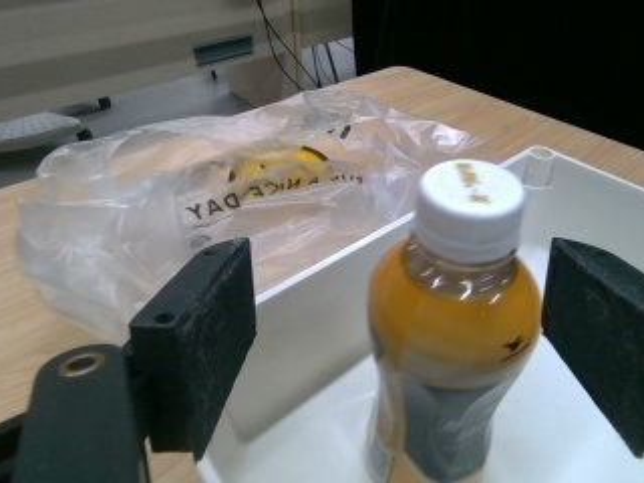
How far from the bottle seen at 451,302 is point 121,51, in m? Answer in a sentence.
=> The Euclidean distance from point 121,51 to the bottle seen at 451,302 measures 1.466 meters.
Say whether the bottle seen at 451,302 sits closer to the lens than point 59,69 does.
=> Yes
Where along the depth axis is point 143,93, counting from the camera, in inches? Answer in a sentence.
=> Seen from the camera, point 143,93 lies at a depth of 84.6 inches.
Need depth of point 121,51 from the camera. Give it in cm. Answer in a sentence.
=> The distance between the lens and point 121,51 is 131.6 centimeters.
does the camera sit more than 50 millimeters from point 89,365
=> Yes
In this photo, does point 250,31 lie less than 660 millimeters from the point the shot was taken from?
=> No
